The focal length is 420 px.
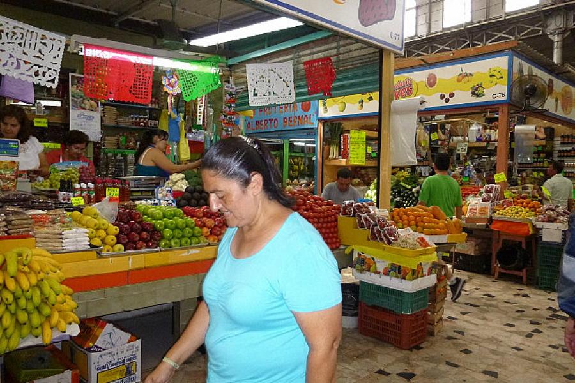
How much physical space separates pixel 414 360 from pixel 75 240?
3063mm

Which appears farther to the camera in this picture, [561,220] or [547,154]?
[547,154]

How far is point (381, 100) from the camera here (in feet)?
17.7

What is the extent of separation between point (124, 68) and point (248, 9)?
2817 millimetres

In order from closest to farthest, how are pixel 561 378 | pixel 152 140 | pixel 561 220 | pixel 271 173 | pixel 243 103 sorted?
pixel 271 173 < pixel 561 378 < pixel 152 140 < pixel 561 220 < pixel 243 103

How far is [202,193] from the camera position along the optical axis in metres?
4.25

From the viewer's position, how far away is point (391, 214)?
17.1 ft

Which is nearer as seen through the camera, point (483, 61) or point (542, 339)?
point (542, 339)

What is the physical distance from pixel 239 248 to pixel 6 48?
3.33 m

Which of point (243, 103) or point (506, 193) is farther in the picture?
point (243, 103)

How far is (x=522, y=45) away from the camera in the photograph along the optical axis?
7.62 metres

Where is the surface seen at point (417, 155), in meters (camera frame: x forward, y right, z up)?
(10.11, 3.11, 0.86)

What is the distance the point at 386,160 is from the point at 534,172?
30.0 feet

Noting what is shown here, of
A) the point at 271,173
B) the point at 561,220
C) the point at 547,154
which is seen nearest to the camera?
the point at 271,173

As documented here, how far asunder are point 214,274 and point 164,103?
692 centimetres

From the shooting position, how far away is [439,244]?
4.86 metres

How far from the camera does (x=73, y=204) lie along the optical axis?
3.69 metres

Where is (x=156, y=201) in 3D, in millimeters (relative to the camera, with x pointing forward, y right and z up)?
(4137, -1286, -97)

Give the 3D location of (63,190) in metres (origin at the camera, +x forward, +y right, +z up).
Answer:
(3.84, -2.04, 0.01)

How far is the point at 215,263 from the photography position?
62.4 inches

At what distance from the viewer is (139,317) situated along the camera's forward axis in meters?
4.40

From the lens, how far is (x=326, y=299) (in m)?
1.28

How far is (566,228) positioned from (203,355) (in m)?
5.49
